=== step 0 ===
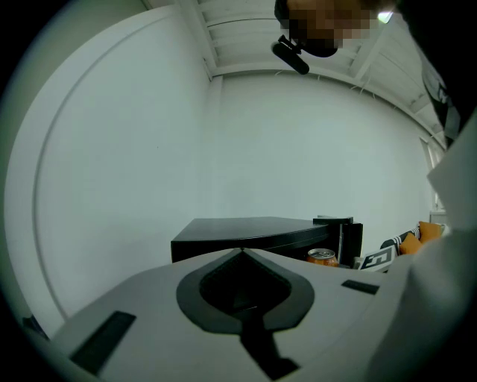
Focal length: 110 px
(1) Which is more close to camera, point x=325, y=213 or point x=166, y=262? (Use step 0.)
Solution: Point x=166, y=262
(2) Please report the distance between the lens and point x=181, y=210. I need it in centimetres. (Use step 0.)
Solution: 73.4 centimeters
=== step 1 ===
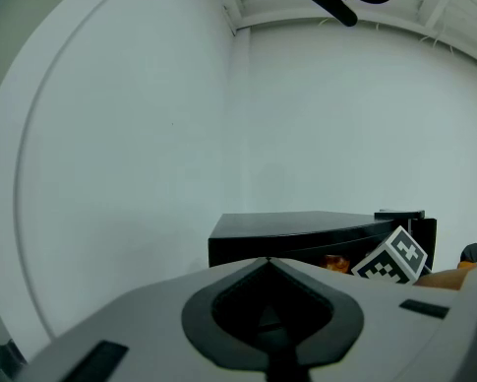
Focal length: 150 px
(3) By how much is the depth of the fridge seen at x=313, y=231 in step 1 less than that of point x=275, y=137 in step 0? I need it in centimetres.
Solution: 82.4 centimeters
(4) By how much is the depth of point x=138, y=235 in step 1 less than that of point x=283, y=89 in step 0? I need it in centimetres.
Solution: 55.0 centimeters
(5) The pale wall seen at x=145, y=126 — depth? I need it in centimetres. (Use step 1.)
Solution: 49.1 centimeters
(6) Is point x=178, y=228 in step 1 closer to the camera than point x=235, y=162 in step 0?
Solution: Yes
